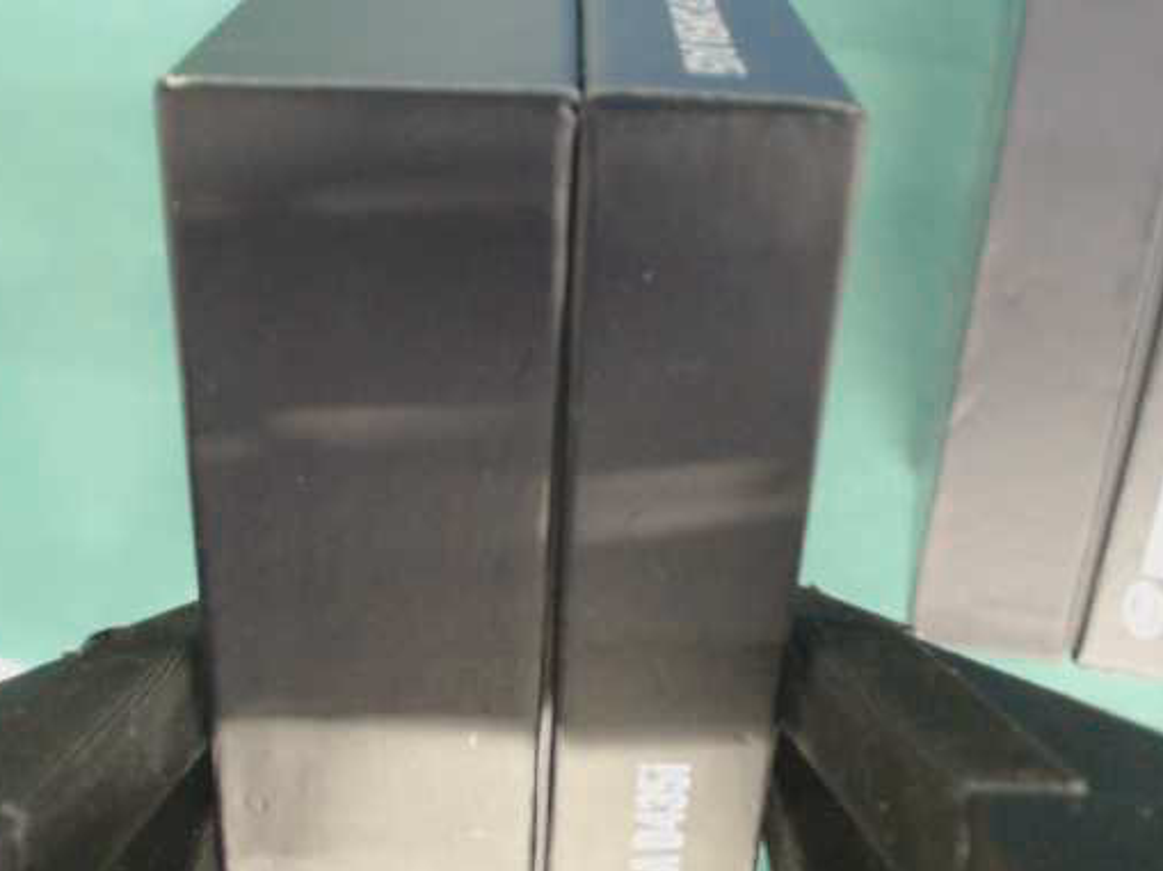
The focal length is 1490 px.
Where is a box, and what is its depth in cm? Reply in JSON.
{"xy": [369, 154], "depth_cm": 11.0}
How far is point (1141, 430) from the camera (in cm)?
27.3
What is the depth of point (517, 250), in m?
0.115
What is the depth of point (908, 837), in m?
0.107
